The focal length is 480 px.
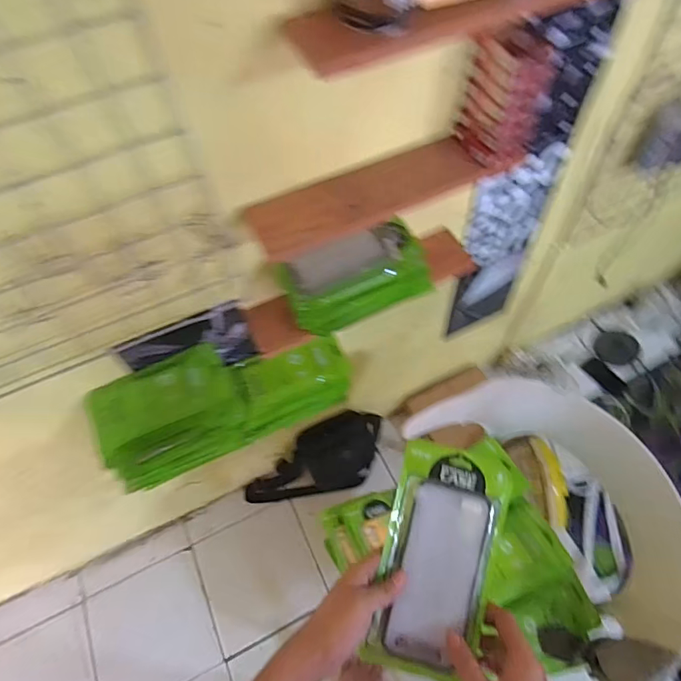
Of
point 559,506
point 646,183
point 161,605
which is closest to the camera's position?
point 646,183

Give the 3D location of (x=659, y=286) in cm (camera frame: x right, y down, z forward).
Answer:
(112.8, -19.1, 167.6)

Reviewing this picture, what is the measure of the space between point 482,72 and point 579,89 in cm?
26.0

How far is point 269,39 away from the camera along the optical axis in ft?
1.612

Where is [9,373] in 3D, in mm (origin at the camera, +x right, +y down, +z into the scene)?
(-451, 45, 675)

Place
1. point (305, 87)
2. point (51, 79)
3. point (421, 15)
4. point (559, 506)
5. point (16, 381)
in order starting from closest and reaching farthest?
point (51, 79)
point (421, 15)
point (305, 87)
point (16, 381)
point (559, 506)

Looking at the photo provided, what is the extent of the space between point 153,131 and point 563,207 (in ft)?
2.722

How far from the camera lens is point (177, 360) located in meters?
0.803

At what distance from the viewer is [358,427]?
1.380 m

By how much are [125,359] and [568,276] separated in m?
1.111

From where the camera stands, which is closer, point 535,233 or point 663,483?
point 663,483

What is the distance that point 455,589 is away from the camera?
1.552 ft

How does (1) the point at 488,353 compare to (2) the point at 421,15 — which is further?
(1) the point at 488,353

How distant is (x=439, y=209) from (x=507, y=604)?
0.693 m

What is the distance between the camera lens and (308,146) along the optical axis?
0.614 metres

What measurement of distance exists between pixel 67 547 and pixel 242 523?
0.436 m

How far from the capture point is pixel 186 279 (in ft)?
2.197

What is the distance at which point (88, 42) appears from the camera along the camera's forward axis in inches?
16.45

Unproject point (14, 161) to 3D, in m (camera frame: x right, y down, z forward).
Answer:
(-0.304, -0.168, 0.456)

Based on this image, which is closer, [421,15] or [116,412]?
[421,15]

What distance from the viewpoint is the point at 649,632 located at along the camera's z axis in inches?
28.01

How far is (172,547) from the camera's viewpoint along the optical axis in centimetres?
137.4

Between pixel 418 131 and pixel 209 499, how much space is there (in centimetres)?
112.6
